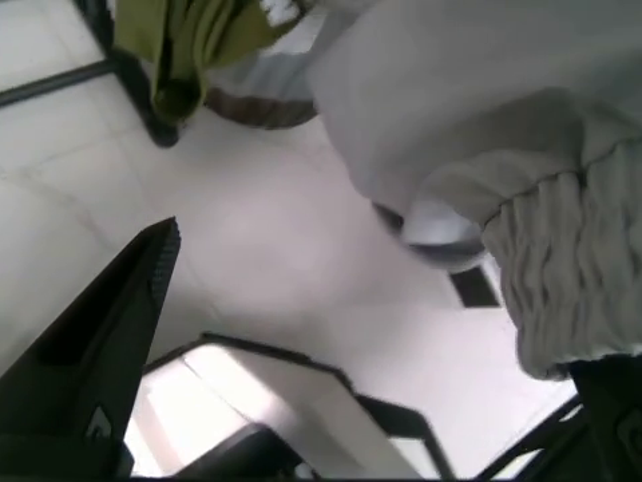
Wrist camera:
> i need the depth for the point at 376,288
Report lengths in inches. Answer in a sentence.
Measured from the camera, the point at 376,288 is 31 in away.
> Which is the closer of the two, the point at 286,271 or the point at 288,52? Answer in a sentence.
From the camera's viewpoint, the closer of the point at 286,271 and the point at 288,52 is the point at 288,52.
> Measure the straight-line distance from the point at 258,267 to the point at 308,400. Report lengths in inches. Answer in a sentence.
The Euclidean distance from the point at 258,267 to the point at 308,400 measures 12 in.
